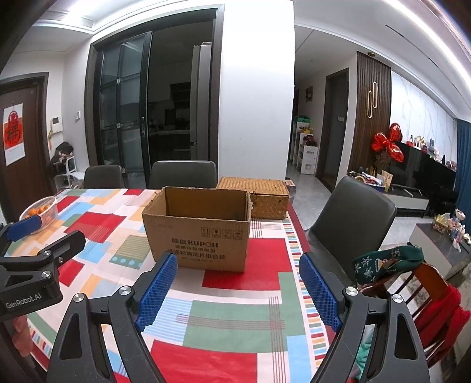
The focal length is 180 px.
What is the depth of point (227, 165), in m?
1.54
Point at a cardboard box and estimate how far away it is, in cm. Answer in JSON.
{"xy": [203, 226], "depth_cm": 34.5}
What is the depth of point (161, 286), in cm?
9.0
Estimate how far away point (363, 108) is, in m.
1.76
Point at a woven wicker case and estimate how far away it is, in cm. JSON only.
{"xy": [268, 194], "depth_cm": 59.4}
